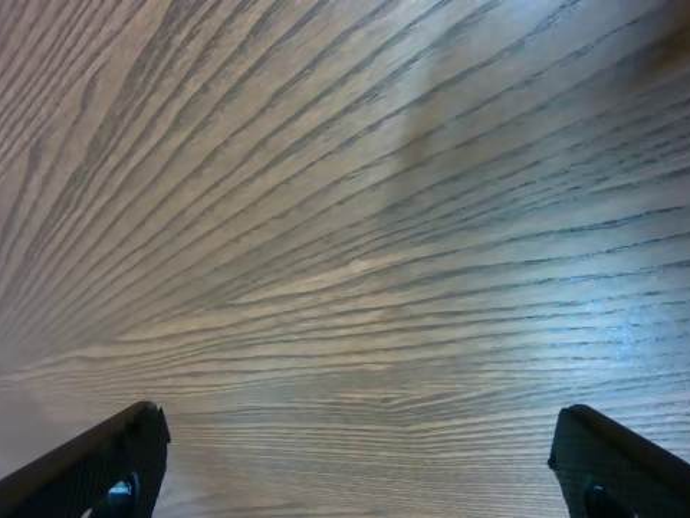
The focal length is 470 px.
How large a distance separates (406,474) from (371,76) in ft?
0.677

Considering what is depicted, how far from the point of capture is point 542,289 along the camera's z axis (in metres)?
0.157

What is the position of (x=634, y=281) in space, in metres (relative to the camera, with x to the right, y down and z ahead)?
(0.090, 0.007, 0.141)

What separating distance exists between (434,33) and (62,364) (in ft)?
1.354

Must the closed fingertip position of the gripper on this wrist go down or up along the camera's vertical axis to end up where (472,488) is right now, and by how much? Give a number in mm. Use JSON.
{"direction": "down", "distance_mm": 82}

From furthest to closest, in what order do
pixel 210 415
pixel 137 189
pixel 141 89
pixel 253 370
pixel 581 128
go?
1. pixel 210 415
2. pixel 253 370
3. pixel 137 189
4. pixel 141 89
5. pixel 581 128

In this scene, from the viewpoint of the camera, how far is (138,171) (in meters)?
0.223

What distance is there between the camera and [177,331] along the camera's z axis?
0.935 ft

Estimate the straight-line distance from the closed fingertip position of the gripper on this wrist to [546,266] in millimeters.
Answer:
92

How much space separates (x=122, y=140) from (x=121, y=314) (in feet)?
0.442

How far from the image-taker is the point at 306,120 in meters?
0.166

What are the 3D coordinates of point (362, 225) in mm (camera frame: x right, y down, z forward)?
(7, -13, 179)

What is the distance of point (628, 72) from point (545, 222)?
48mm

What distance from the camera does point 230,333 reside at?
0.851 ft

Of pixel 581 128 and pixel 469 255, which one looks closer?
pixel 581 128

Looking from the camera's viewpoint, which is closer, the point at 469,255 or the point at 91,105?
the point at 469,255

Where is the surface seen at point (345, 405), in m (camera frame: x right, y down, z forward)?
(0.001, 0.077, 0.245)

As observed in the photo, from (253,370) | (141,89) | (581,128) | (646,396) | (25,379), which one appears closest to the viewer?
(581,128)

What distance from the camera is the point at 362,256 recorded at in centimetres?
18.7

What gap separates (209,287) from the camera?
0.247 metres

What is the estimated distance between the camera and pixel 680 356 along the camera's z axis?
147 millimetres

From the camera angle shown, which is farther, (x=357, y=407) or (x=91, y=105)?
(x=357, y=407)

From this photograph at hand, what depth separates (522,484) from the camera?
215 mm

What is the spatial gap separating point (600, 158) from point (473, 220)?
0.043m

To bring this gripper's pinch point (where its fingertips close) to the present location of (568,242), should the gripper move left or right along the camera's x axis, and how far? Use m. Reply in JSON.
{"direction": "right", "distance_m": 0.068}

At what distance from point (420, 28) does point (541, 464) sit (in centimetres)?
18.3

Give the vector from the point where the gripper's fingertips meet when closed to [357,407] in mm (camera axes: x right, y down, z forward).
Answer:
(4, 43, 147)
